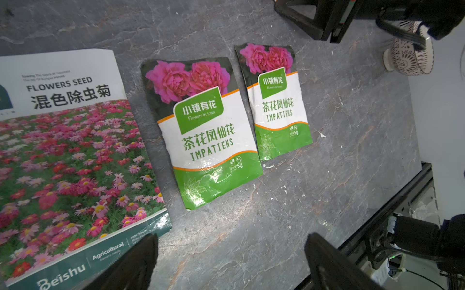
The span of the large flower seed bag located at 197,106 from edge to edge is 103 mm.
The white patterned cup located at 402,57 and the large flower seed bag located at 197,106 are 457 mm apart.
